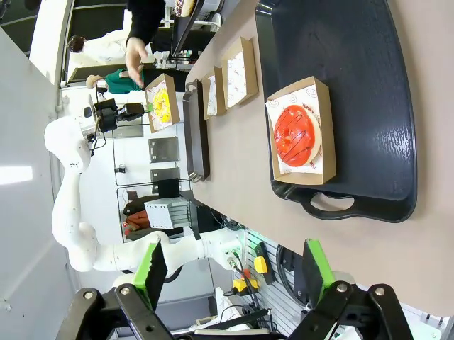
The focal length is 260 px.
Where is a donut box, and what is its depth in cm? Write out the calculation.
Position in the image: (299, 109)
Endpoints: (296, 82), (306, 184)
Span in the image = √((306 − 296)² + (184 − 82)²) = 102 px
Physical span ≈ 15.0 cm
Depth = focal length × physical span / span in the image = 260 × 15.0 / 102 = 38.2 cm
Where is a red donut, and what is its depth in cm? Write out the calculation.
Position in the image: (296, 130)
Endpoints: (297, 105), (297, 166)
Span in the image = 166 − 105 = 61 px
Physical span ≈ 9.2 cm
Depth = focal length × physical span / span in the image = 260 × 9.2 / 61 = 39.2 cm
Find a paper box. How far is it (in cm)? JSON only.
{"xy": [234, 65], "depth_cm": 60.6}
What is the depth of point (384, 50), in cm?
23.2
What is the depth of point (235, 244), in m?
1.056
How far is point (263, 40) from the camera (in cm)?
44.5
